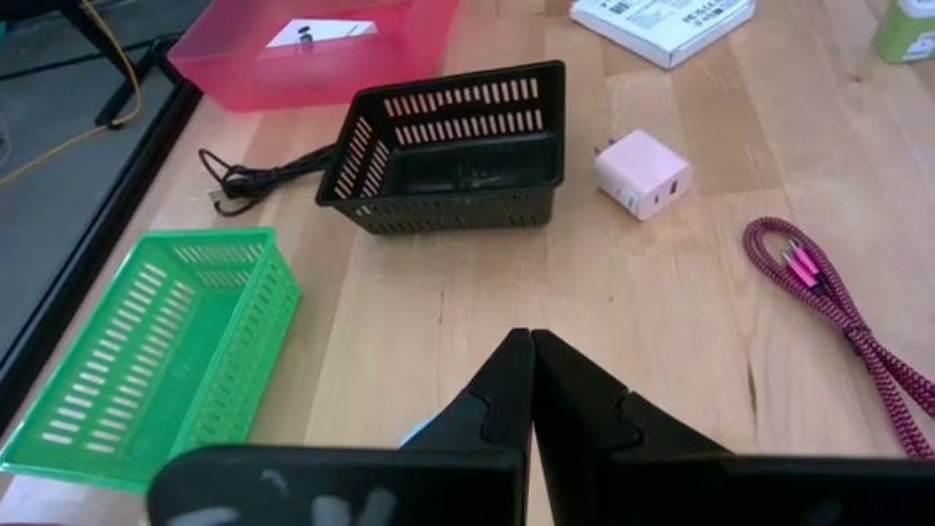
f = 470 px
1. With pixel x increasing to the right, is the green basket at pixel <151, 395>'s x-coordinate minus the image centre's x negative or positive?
negative
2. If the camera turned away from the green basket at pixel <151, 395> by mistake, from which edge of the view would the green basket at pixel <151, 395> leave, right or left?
left
